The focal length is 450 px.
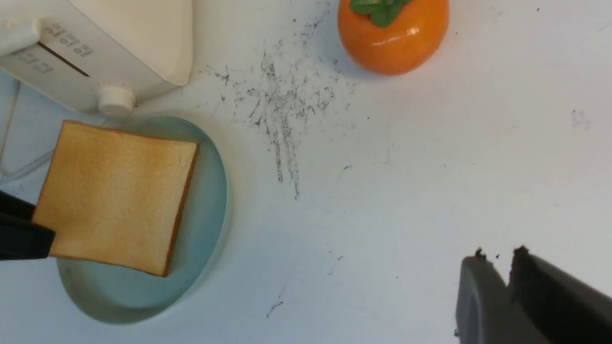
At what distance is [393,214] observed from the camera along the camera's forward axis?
0.33 metres

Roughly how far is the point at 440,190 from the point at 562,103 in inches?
3.88

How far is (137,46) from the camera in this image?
37.3 cm

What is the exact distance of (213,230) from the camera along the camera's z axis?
385mm

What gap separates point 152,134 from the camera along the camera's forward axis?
43.9 cm

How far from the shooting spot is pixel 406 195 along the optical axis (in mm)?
328

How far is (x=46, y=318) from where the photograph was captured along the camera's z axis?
0.44m

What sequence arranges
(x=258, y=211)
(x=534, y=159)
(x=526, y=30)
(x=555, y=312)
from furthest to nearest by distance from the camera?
(x=258, y=211)
(x=526, y=30)
(x=534, y=159)
(x=555, y=312)

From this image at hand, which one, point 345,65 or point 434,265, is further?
point 345,65

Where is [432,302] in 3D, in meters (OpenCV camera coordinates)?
(0.084, 0.086, 0.298)

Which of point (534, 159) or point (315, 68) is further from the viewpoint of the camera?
point (315, 68)

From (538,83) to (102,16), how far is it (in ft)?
1.04

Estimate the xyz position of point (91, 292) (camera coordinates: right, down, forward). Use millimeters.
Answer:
(-194, 109, 418)

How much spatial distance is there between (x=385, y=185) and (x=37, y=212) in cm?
30.3

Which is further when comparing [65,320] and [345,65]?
[65,320]

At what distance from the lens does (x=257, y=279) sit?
1.173ft

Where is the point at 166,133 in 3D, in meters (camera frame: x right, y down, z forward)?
(-0.131, -0.036, 0.434)

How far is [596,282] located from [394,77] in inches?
7.83

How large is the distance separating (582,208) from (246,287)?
243mm

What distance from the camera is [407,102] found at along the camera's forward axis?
1.150 ft

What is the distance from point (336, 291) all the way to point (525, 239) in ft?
0.43

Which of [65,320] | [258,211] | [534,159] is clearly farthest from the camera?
[65,320]

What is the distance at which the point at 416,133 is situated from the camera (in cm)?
34.0
